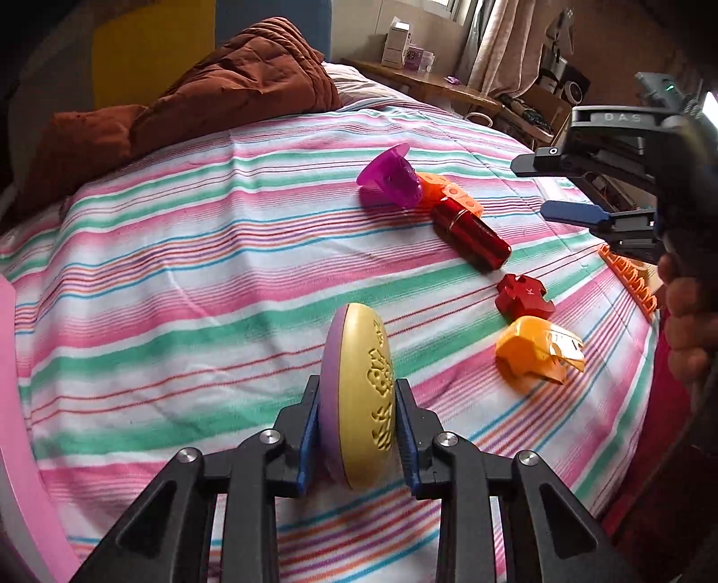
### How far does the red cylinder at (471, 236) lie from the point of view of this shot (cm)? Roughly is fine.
Approximately 19 centimetres.

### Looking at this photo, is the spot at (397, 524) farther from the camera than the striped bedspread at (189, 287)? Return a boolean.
False

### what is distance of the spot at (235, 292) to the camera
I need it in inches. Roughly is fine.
Looks like 6 inches.

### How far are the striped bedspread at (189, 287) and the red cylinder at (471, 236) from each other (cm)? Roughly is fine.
Straight line: 19 centimetres.

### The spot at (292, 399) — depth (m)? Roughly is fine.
The depth is 0.12 metres.

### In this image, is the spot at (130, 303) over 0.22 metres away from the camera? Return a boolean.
False

